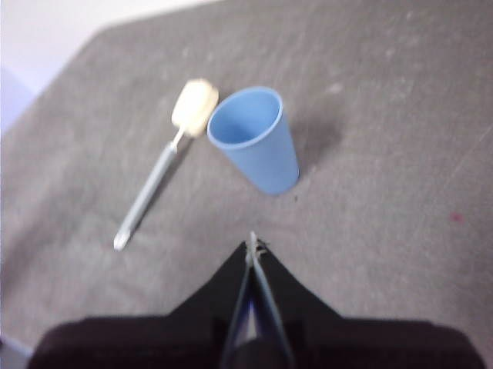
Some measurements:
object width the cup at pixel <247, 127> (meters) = 0.071
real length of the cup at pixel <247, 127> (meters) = 0.118
